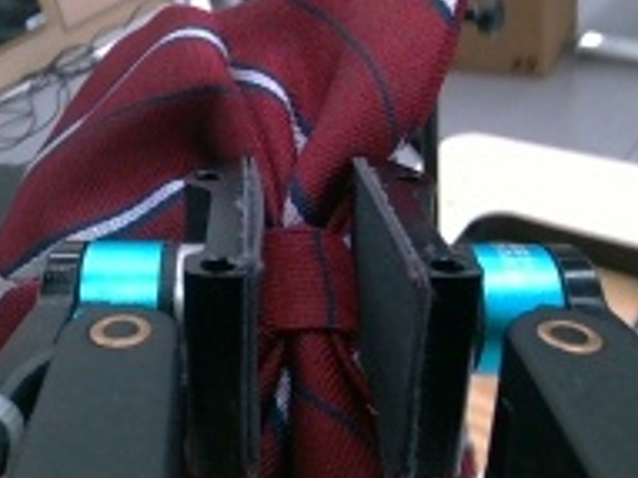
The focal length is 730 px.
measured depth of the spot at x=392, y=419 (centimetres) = 9
